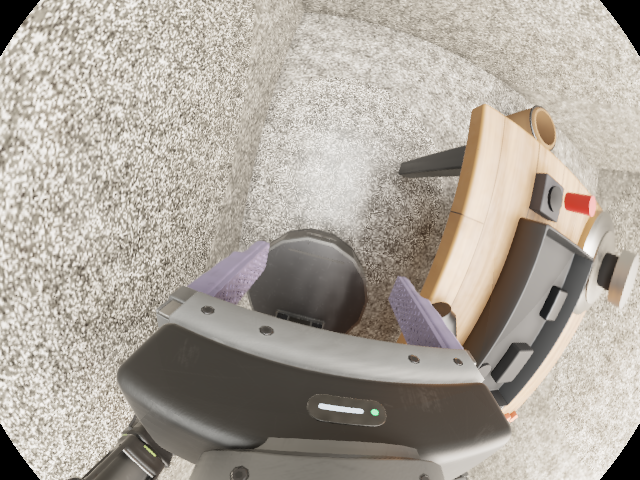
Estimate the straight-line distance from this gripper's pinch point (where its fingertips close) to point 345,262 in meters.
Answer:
0.785

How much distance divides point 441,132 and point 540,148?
811 millimetres

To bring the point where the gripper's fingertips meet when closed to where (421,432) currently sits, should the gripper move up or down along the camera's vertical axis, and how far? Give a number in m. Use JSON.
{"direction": "down", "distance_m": 0.018}

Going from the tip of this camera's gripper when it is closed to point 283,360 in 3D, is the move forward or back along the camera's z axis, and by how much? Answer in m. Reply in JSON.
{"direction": "back", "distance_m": 0.130}

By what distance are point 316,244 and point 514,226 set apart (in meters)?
0.739

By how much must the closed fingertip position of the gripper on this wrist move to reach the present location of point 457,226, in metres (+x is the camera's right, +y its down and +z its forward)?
(0.259, -0.054, 0.193)

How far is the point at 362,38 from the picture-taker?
889 millimetres

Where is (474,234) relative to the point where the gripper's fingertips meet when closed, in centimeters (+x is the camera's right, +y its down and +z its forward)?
(29.9, -3.9, 18.6)

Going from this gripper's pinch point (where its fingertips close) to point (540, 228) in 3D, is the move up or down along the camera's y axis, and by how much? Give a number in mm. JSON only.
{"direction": "up", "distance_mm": 50}

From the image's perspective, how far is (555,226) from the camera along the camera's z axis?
1.126ft

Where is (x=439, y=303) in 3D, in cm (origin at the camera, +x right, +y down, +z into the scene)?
(24.2, 12.9, 39.3)

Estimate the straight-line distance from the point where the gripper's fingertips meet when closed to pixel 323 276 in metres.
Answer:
0.809

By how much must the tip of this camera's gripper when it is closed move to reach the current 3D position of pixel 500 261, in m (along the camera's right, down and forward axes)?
(0.392, 0.020, 0.195)

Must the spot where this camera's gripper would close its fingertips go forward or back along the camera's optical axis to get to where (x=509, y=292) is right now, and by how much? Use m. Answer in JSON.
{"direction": "forward", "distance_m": 0.154}

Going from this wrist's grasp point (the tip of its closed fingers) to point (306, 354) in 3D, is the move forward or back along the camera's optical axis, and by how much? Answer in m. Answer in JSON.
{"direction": "back", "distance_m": 0.125}

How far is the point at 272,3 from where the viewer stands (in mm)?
539

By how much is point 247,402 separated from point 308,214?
1.146 m

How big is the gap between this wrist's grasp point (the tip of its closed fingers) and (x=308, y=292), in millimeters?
853

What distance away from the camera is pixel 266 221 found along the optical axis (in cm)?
119.4

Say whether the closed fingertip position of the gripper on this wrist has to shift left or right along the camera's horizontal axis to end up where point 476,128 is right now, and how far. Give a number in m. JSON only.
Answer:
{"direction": "right", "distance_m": 0.311}
